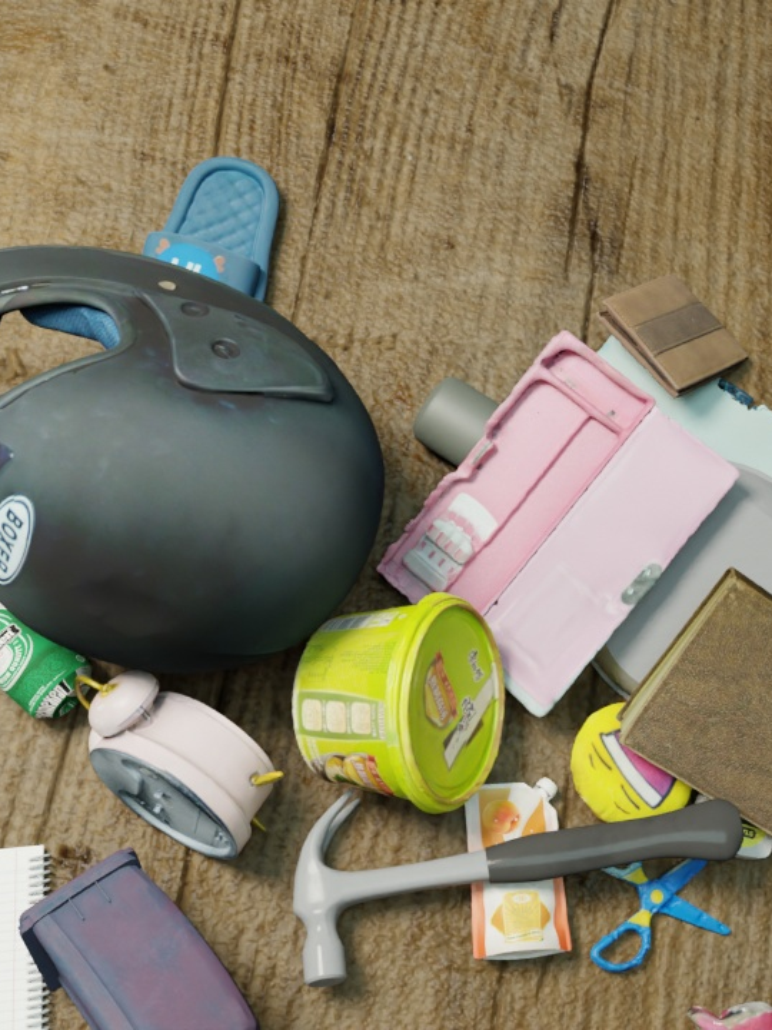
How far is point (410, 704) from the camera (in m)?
0.846
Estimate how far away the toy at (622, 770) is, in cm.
96.3
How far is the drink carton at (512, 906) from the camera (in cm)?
92.9
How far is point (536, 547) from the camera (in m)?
0.942
